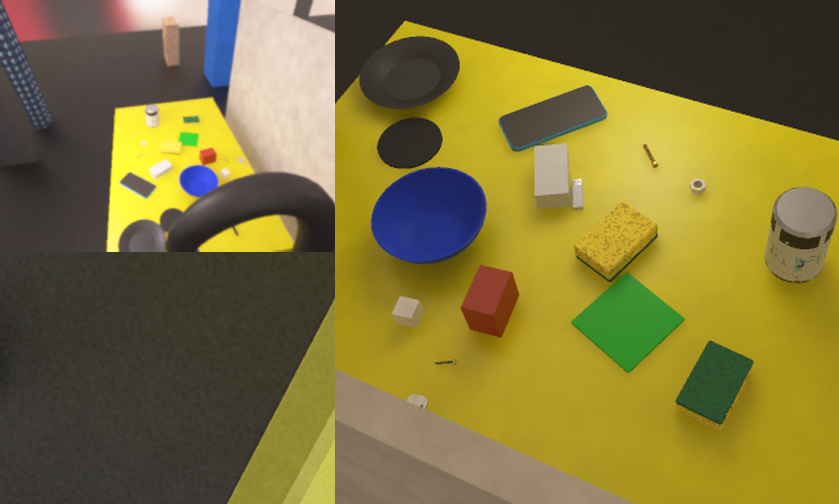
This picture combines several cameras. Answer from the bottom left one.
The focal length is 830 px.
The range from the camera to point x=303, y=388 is 6.5 inches.
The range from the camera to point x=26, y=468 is 34.7 inches.
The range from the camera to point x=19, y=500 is 35.2 inches.
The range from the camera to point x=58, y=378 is 33.4 inches.
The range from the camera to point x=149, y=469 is 35.0 inches.
